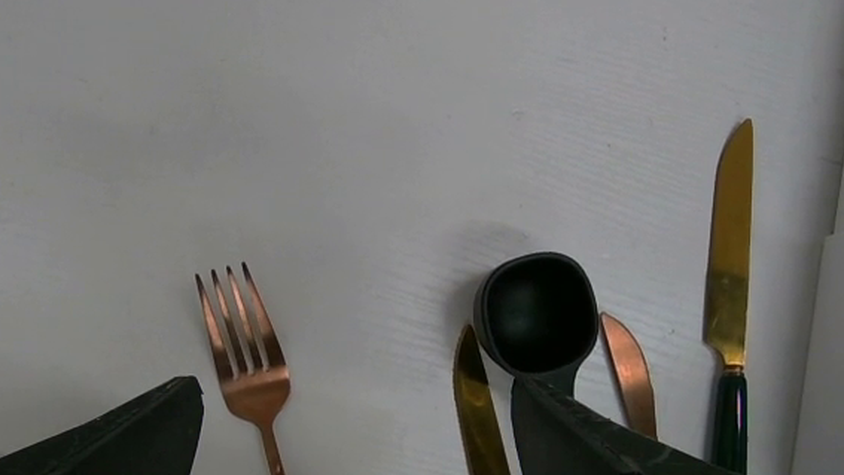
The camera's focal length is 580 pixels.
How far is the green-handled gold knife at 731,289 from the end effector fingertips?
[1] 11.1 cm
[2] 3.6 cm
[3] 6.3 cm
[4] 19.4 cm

[4] 19.4 cm

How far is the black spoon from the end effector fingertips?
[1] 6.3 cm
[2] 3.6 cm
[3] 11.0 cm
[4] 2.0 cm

[3] 11.0 cm

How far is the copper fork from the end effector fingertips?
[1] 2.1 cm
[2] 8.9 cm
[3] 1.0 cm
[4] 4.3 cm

[2] 8.9 cm

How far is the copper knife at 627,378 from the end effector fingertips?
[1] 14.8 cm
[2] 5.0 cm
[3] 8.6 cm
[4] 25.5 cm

[1] 14.8 cm

